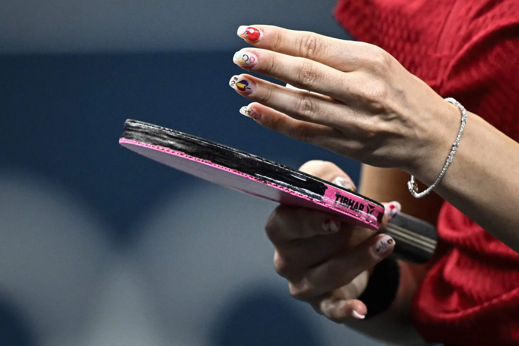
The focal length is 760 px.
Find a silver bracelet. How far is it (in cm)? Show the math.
Location: (449, 158)
Edges: (419, 198), (464, 107)
Size in pixels = sqrt((464 - 419)^2 + (198 - 107)^2) = 102 px
True size ≈ 6.3 cm
Depth = focal length * true size / size in pixels = 760 * 6.3 / 102 = 46.9 cm
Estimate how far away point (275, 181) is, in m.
0.443
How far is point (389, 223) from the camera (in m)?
0.569
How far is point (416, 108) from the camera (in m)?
0.437
